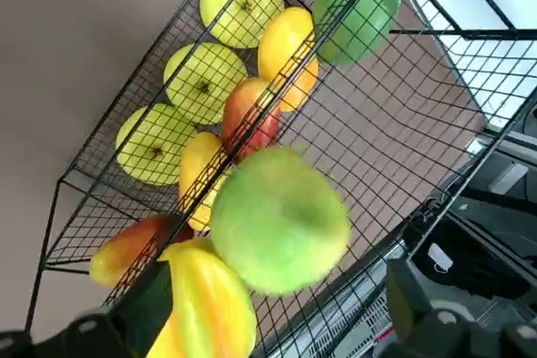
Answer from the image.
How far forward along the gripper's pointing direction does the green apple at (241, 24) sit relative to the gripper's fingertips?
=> 12.4 inches in the pointing direction.
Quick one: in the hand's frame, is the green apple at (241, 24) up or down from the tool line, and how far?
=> Shift 6.1 inches up to line up.
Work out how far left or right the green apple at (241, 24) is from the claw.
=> 2.7 inches left, more or less.
